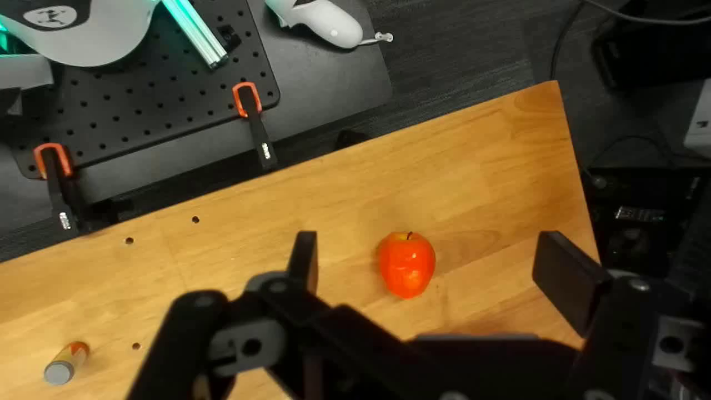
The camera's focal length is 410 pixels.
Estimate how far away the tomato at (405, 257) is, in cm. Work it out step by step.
Real span ~ 8.7 cm
Endpoints: (405, 232), (405, 299)
Span in pixels = 299 - 232 = 67 px
Distance = focal length * real span / span in pixels = 410 * 8.7 / 67 = 53.2 cm
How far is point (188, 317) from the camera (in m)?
0.099
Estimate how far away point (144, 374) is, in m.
0.082
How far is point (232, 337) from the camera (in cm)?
10.4
